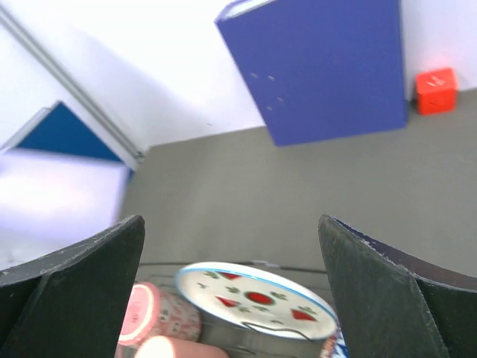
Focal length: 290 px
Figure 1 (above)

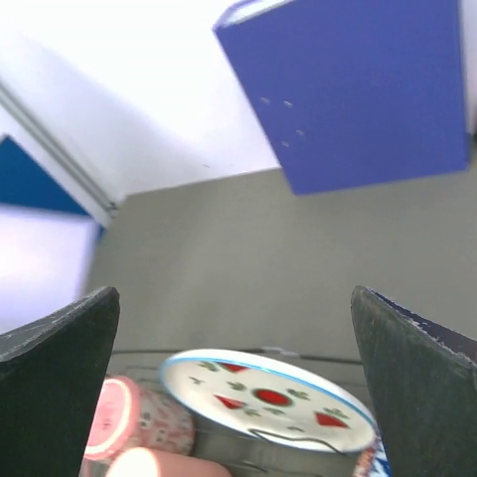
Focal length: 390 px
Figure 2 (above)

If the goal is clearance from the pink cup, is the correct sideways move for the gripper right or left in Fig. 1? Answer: Right.
